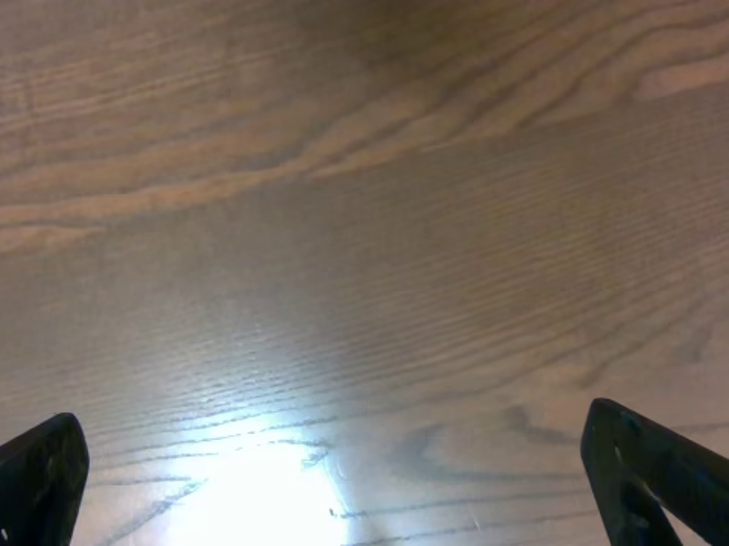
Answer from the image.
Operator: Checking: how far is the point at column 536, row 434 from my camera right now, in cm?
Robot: Maybe 34.5 cm.
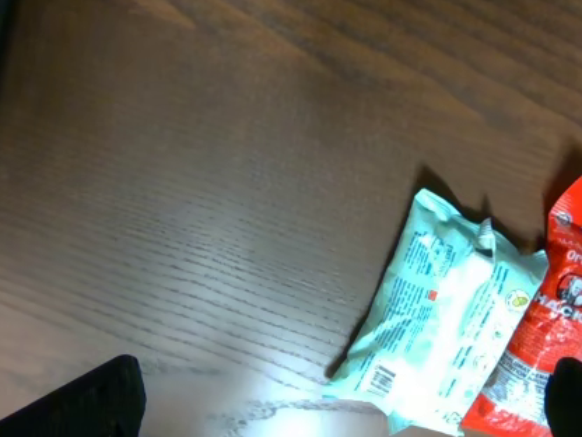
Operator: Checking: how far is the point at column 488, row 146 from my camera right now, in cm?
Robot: Maybe 24.1 cm.
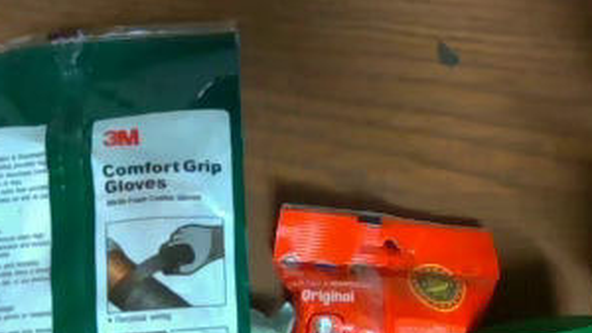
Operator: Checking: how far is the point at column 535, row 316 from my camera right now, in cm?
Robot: Maybe 33.8 cm.
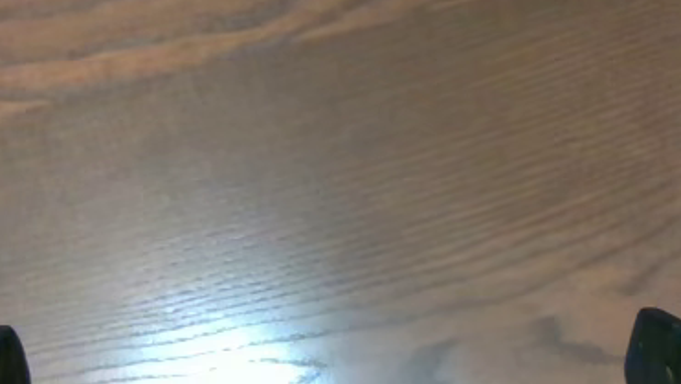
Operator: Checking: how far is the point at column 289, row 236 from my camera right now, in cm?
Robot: Maybe 33.1 cm.
